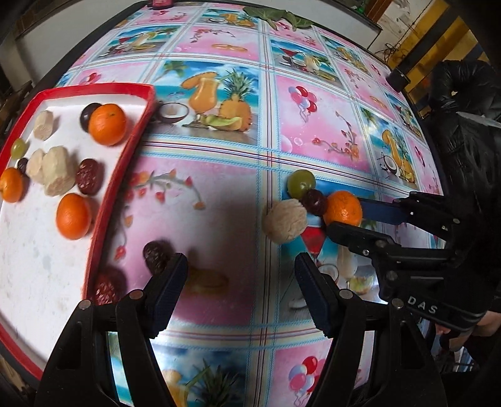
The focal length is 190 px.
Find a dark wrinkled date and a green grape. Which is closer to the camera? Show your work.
Dark wrinkled date: pixel (89, 174), depth ≈ 11.4 cm
Green grape: pixel (301, 181), depth ≈ 14.8 cm
Compare the depths: 11.4 < 14.8
Answer: dark wrinkled date
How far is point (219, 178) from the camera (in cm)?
15.4
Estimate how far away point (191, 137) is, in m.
0.160
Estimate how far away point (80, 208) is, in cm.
9.9
